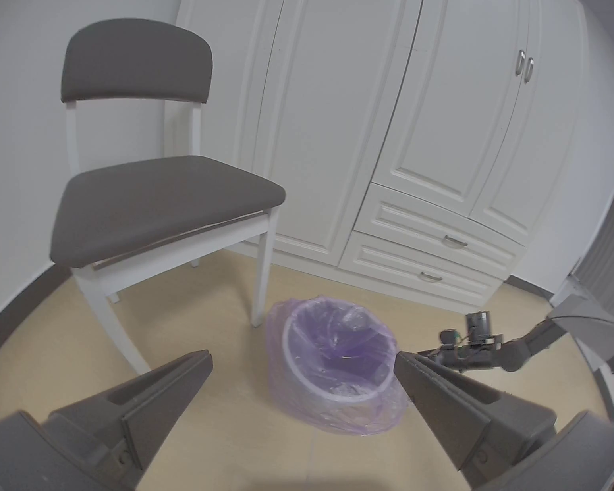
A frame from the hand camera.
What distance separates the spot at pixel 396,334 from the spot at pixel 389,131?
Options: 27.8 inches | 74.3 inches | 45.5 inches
27.8 inches
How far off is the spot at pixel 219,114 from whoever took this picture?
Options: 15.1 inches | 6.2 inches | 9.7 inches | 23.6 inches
23.6 inches
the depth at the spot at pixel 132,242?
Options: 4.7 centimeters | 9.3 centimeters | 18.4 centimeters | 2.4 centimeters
18.4 centimeters
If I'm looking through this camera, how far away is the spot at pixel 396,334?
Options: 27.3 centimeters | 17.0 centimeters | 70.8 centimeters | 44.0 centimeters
70.8 centimeters
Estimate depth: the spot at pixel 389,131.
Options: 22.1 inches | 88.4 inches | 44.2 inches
22.1 inches
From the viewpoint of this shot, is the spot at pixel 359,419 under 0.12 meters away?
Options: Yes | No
No
